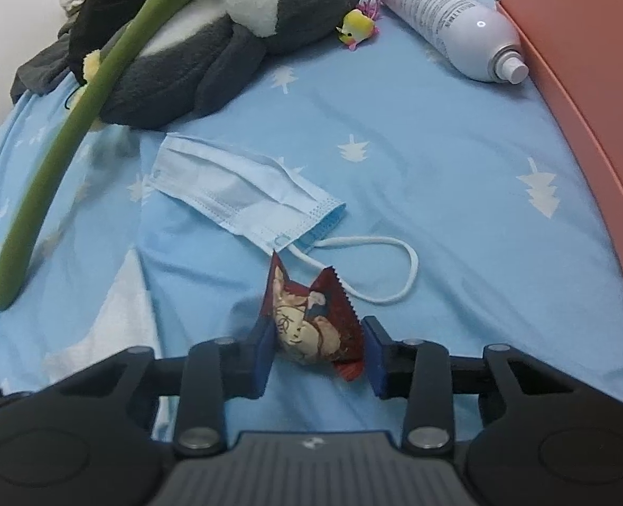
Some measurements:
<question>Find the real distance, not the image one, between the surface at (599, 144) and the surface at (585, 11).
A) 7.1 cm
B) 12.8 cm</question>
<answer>A) 7.1 cm</answer>
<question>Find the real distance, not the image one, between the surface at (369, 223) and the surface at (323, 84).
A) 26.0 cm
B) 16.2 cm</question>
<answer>B) 16.2 cm</answer>
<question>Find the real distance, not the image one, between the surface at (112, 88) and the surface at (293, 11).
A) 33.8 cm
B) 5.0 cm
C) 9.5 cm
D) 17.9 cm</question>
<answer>D) 17.9 cm</answer>
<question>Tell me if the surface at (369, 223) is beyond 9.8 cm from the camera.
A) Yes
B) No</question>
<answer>A) Yes</answer>
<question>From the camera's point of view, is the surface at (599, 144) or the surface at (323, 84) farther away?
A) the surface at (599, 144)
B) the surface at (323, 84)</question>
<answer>B) the surface at (323, 84)</answer>
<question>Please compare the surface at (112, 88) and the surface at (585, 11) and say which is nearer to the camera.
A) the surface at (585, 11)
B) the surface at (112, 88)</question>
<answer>A) the surface at (585, 11)</answer>
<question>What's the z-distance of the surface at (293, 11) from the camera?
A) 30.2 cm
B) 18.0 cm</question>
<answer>A) 30.2 cm</answer>
